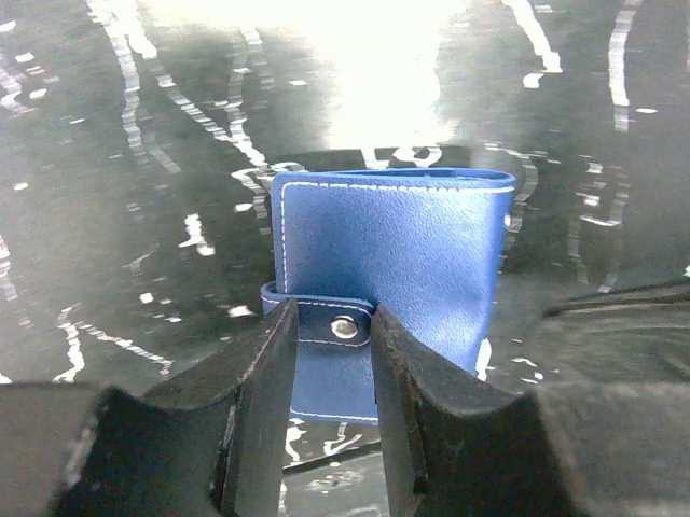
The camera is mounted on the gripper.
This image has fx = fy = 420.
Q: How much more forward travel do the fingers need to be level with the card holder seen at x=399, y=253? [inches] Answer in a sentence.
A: The gripper's remaining advance to be level with the card holder seen at x=399, y=253 is 0.4 inches.
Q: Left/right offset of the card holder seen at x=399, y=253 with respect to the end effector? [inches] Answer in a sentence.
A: Measured sideways from the fingers, the position of the card holder seen at x=399, y=253 is 0.9 inches right.
